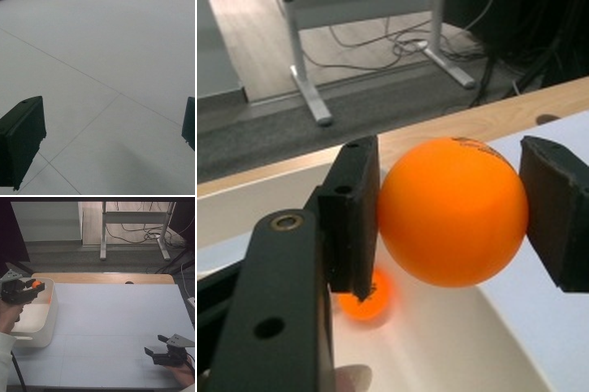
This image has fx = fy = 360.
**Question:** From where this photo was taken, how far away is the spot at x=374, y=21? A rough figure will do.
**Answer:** Approximately 246 cm.

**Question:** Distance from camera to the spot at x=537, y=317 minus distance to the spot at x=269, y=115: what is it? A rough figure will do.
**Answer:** Approximately -138 cm.

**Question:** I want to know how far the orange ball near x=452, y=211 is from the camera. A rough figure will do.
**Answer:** Approximately 9 cm.

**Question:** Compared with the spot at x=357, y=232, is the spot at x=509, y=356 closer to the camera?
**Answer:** Nope.

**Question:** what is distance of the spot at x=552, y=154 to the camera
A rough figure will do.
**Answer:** Approximately 9 cm.

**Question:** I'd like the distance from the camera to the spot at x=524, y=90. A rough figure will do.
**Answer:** Approximately 166 cm.

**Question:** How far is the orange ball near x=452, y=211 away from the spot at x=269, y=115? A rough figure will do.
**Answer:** Approximately 174 cm.

